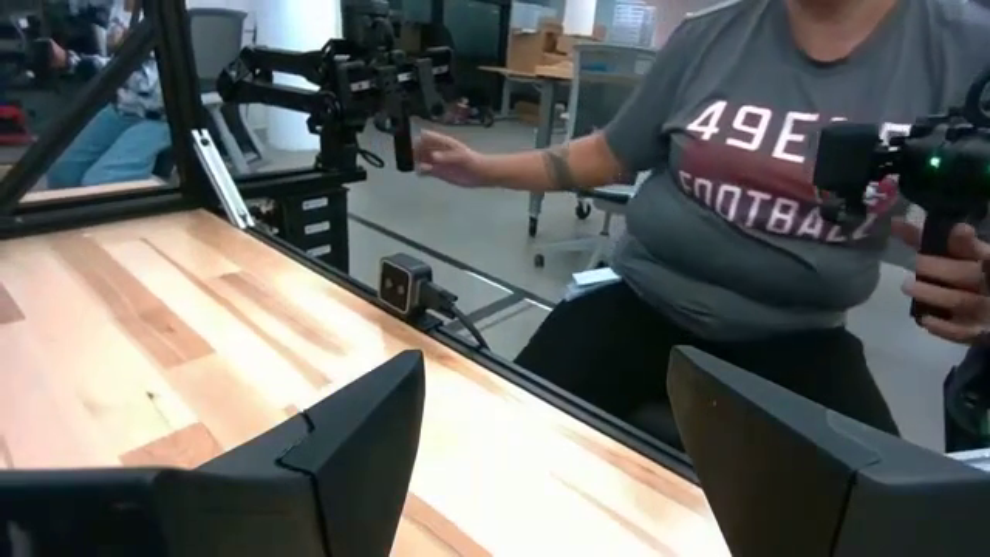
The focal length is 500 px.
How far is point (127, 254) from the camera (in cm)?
55.3
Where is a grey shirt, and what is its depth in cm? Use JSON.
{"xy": [733, 257], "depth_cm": 62.2}
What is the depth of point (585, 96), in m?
2.293
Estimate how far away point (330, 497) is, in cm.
6.2
